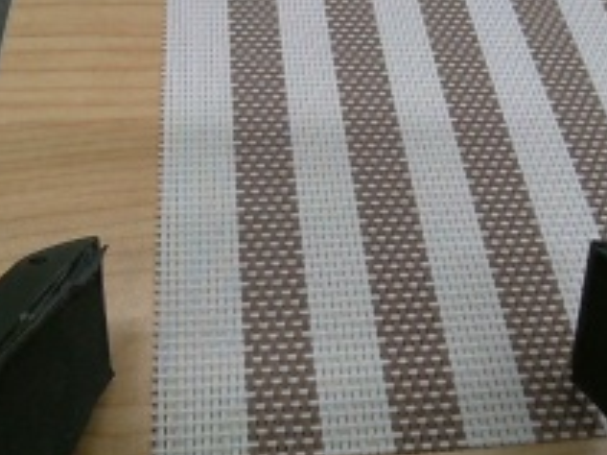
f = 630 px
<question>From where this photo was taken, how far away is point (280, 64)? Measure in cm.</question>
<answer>13.8 centimetres.</answer>
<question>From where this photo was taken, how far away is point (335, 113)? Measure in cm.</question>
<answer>13.1 centimetres.</answer>
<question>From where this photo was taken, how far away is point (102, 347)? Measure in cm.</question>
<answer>8.8 centimetres.</answer>
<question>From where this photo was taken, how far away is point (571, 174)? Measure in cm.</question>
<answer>12.6 centimetres.</answer>
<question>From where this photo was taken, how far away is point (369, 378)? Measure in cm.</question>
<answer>10.3 centimetres.</answer>
